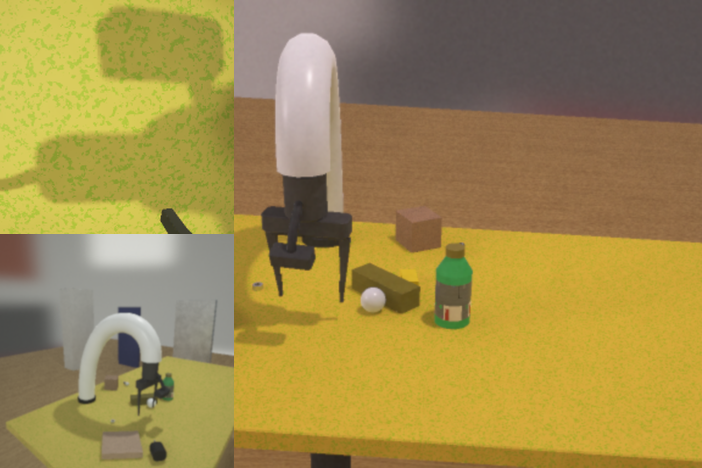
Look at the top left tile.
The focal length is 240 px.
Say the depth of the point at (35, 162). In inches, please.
5 in

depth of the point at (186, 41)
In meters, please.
0.13 m

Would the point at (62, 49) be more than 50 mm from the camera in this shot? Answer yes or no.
yes

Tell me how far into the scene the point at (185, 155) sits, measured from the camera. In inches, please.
6 in

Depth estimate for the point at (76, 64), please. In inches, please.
5 in

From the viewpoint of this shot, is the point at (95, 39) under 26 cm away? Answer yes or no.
yes

